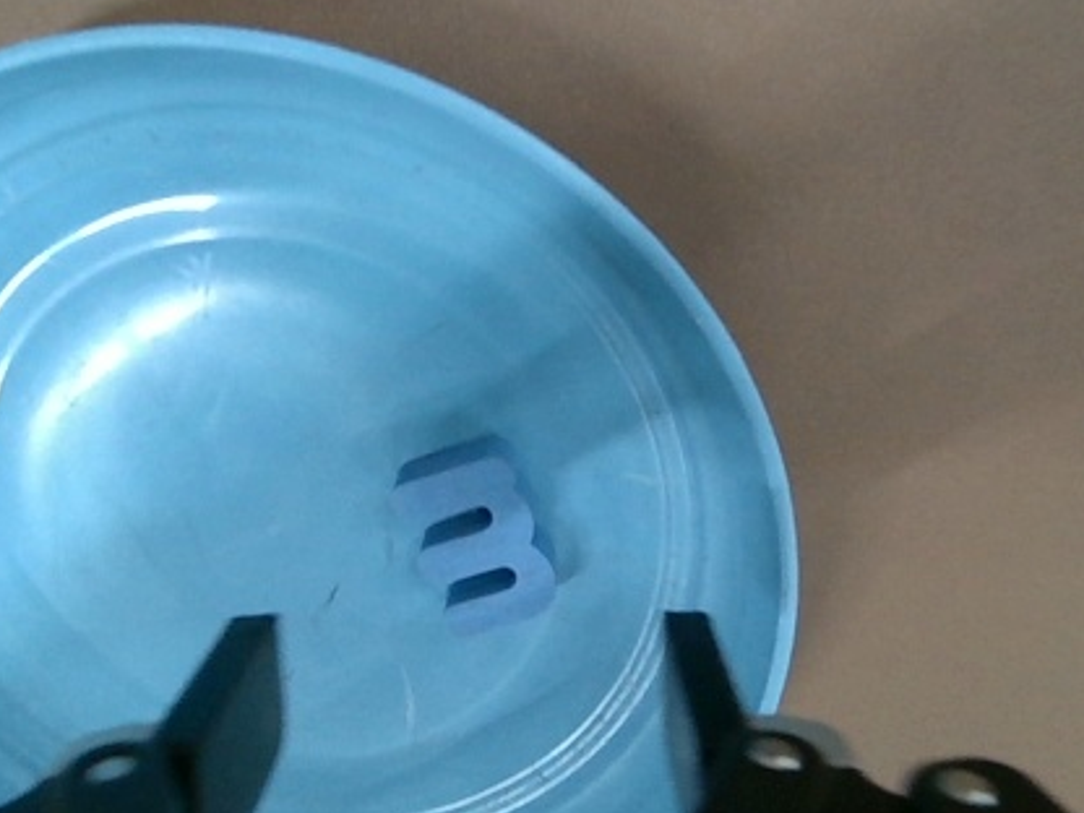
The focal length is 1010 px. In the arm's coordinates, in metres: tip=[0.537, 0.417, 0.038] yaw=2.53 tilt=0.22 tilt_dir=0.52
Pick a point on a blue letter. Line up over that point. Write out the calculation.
Blue letter: pixel (470, 540)
Where the gripper would land: (491, 553)
Gap right in the image ~ -0.005 m
Gap up in the image ~ 0.003 m
Image right, in the arm's axes = (cos(yaw), sin(yaw)) = (cos(2.53), sin(2.53)) = (-0.819, 0.574)
Image up, in the arm's axes = (-sin(yaw), cos(yaw)) = (-0.574, -0.819)
Move = gap right * image right + gap up * image up = -0.005 * (-0.819, 0.574) + 0.003 * (-0.574, -0.819) = (0.002, -0.005) m
Target = tip + move = (0.537, 0.417) + (0.002, -0.005) = (0.539, 0.412) m
Distance to move = sqrt(0.002**2 + (-0.005)**2) = 0.005 m
Lined up before the move (within 0.02 m)? 0.005 < 0.02, so yes
